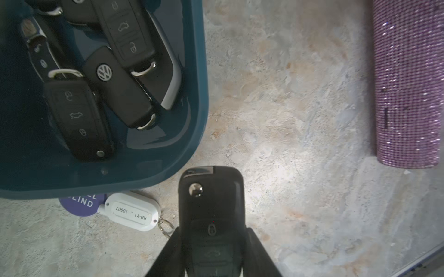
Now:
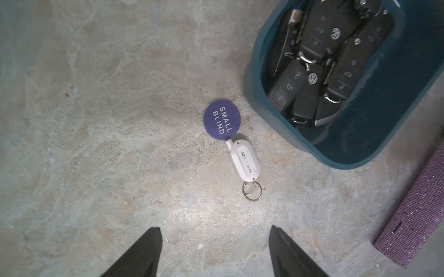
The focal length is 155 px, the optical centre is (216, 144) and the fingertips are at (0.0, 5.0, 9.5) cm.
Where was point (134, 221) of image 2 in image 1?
out of view
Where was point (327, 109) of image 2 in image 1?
[163, 79]
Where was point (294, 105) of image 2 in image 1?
[120, 114]
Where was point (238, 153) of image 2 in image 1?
[116, 212]
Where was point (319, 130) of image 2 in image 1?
[184, 107]
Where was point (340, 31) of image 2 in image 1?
out of view
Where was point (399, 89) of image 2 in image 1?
out of view
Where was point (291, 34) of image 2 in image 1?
[35, 55]
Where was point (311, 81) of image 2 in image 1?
[105, 76]
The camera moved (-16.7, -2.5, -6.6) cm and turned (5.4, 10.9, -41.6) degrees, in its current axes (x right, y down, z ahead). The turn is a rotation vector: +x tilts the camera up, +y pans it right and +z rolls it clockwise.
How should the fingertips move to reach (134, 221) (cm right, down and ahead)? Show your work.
In image 1: out of view, so can't triangulate
Depth ≈ 19.4 cm
Right of the camera ≈ -10.3 cm
Down from the camera ≈ 8.9 cm
From the fingertips = (right, down, depth) - fingertips = (-10.3, 8.9, 19.4) - (0.0, 5.0, 9.5) = (-10.3, 3.9, 9.9) cm
Between the fingers? no
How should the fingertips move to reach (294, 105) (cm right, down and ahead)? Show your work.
In image 1: (120, 114)
Lens distortion: small
With the camera's turn undone = (120, 114) rotated by (-5.4, -10.9, 41.6) degrees = (126, 54)
Parallax in x = 126 - 294 = -168 px
Pixels from centre = 126 - 216 = -90 px
Depth = (focal length * move right - pixels from centre * move ahead) / parallax = (155 * (-16.7) - (-90) * (-6.6)) / (-168) = (-2588.5 - 594) / (-168) = -3182.5 / (-168) = 18.9 cm
Right of the camera ≈ 9.6 cm
Down from the camera ≈ -4.4 cm
From the fingertips = (right, down, depth) - fingertips = (9.6, -4.4, 18.9) - (0.0, 5.0, 9.5) = (9.6, -9.4, 9.4) cm
Between the fingers? no
